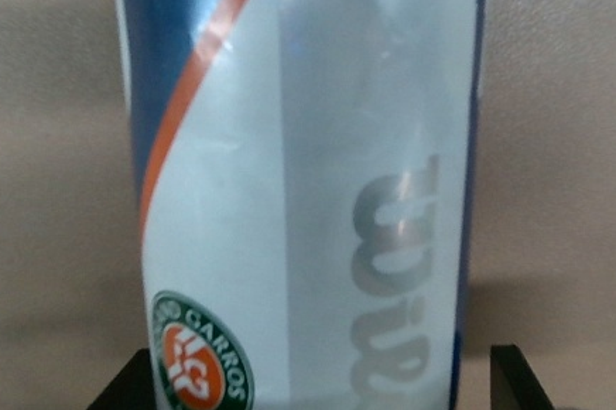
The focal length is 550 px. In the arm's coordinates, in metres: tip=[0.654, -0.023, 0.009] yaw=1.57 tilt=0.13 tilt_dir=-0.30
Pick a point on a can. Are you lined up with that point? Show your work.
Can: pixel (308, 142)
Spot straight below the gripper: (333, 337)
Gap right in the image ≈ 0.004 m
Gap up in the image ≈ 0.078 m
Image right, in the arm's axes = (cos(yaw), sin(yaw)) = (cos(1.57), sin(1.57)) = (0.001, 1.000)
Image up, in the arm's axes = (-sin(yaw), cos(yaw)) = (-1.000, 0.001)
Move = gap right * image right + gap up * image up = 0.004 * (0.001, 1.000) + 0.078 * (-1.000, 0.001) = (-0.078, 0.004) m
Goal = tip + move = (0.654, -0.023) + (-0.078, 0.004) = (0.576, -0.019) m
Length of the move = sqrt((-0.078)^2 + 0.004^2) = 0.078 m
Lined up (within 0.02 m)? 0.078 >= 0.02, so no
